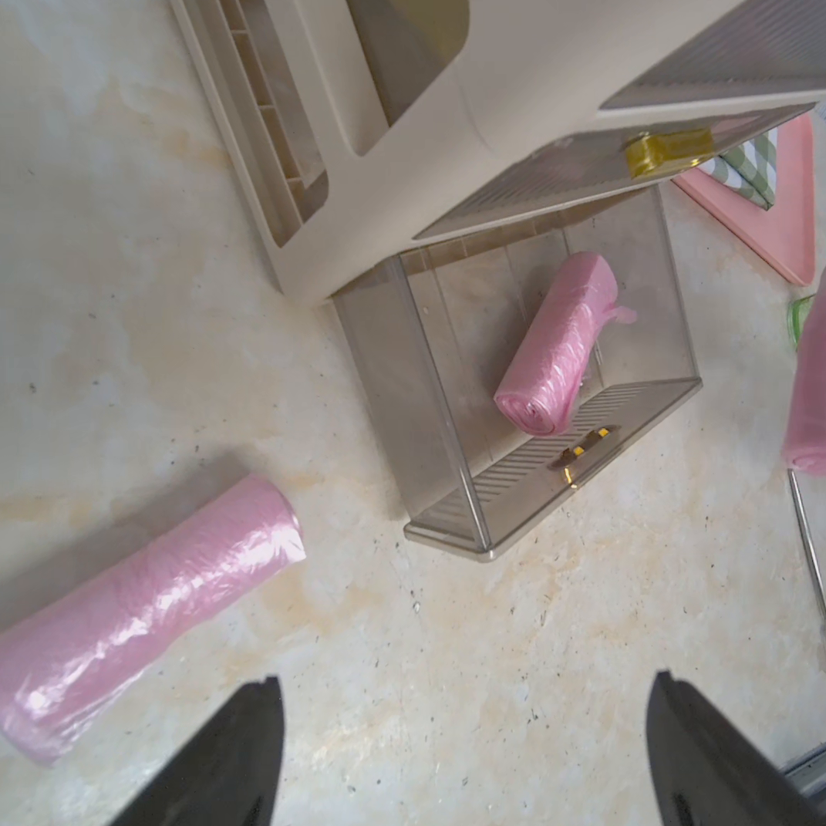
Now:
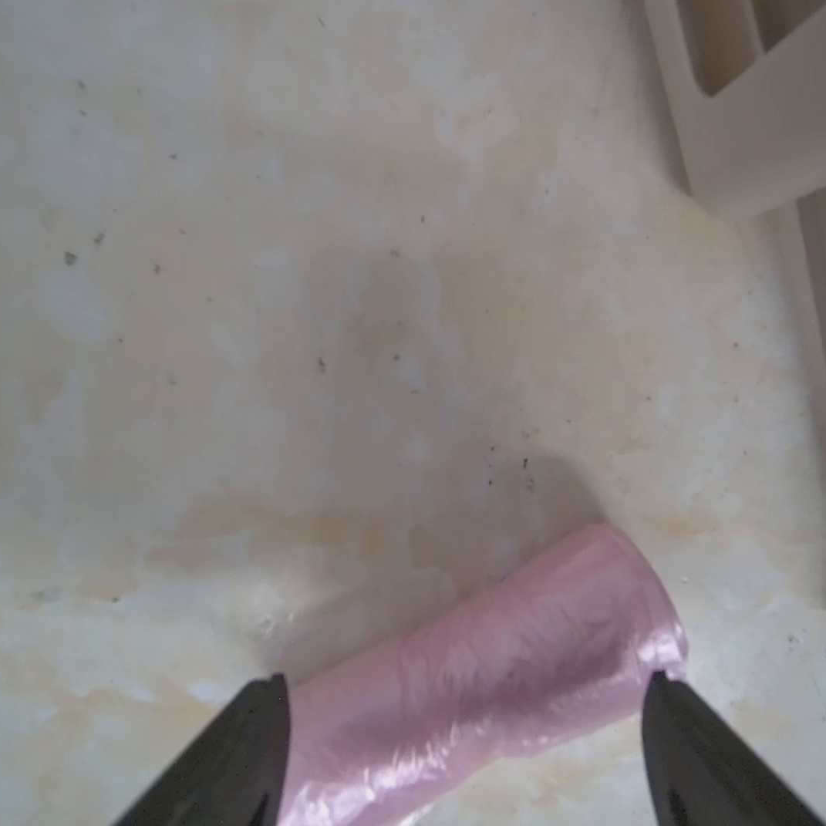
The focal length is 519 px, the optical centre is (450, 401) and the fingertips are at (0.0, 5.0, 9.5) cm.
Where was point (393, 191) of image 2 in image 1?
[90, 277]
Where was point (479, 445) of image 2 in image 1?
[163, 438]
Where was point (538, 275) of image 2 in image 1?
[197, 333]
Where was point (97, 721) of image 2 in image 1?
out of view
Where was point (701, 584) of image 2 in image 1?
[319, 515]
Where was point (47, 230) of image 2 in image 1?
out of view
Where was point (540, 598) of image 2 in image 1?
[212, 517]
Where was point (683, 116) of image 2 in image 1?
[272, 255]
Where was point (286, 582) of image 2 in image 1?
[0, 553]
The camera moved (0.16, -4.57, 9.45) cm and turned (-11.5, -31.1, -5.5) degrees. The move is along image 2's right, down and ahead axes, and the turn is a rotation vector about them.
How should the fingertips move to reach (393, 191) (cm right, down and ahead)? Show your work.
Same point in image 1: (90, 277)
Lens distortion: small, but non-square pixels can throw off triangulation
Depth ≈ 12.0 cm
Right of the camera ≈ -1.3 cm
Down from the camera ≈ -4.6 cm
Offset = (right, down, depth) − fingertips = (-1.3, -4.6, 12.0) − (0.0, 5.0, 9.5) = (-1.3, -9.6, 2.5) cm
Would the fingertips close on that exact spot? no
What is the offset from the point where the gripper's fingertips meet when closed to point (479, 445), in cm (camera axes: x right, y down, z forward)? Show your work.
Same point in image 1: (163, 438)
Lens distortion: small
With the camera's turn undone = (163, 438) rotated by (11.5, 31.1, 5.5) degrees = (472, 321)
Shift in y = 321 − 445 = -124 px
Pixels from centre = 321 − 401 = -80 px
Depth = (focal length × move down − pixels from centre × move ahead) ÷ shift = (519 × (-4.57) − (-80) × 9.45) ÷ (-124) = (-2371.83 − (-756)) ÷ (-124) = -1615.83 ÷ (-124) = 13.0 cm
Right of the camera = (x − centre x) × depth ÷ focal length = (479 − 450) × 13.0 ÷ 519 = 0.7 cm
Down from the camera = (y − centre y) × depth ÷ focal length = (445 − 401) × 13.0 ÷ 519 = 1.1 cm
Offset = (right, down, depth) − fingertips = (0.7, 1.1, 13.0) − (0.0, 5.0, 9.5) = (0.7, -3.9, 3.5) cm
Would the fingertips close on that exact spot? no
